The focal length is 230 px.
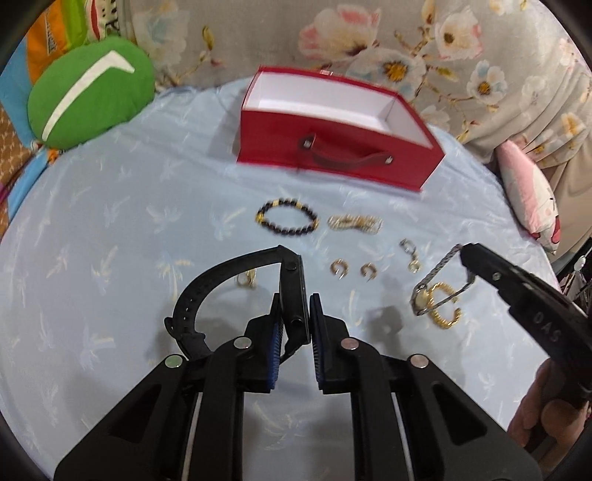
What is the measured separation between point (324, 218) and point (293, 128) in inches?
5.07

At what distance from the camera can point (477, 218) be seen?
38.5 centimetres

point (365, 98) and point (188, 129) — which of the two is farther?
point (365, 98)

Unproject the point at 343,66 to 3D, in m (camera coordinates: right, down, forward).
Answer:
(0.121, -0.440, 0.443)

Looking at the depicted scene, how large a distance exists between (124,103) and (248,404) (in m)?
0.624

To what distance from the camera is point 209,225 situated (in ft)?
0.795

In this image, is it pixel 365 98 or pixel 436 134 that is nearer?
pixel 365 98

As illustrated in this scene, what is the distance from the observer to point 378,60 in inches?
16.35

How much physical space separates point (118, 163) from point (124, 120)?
0.222 m

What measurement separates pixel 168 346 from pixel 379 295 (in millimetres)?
214

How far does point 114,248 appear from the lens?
19.7cm

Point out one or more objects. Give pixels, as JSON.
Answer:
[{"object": "black watch", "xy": [229, 265]}, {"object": "pink pillow", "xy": [533, 199]}]

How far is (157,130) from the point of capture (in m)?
0.348

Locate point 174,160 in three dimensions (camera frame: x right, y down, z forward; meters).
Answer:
(-0.187, -0.124, 0.301)

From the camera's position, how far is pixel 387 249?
272mm

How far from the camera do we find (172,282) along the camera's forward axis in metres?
0.194

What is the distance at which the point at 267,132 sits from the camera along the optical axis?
286 mm

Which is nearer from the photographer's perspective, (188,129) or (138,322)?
(138,322)
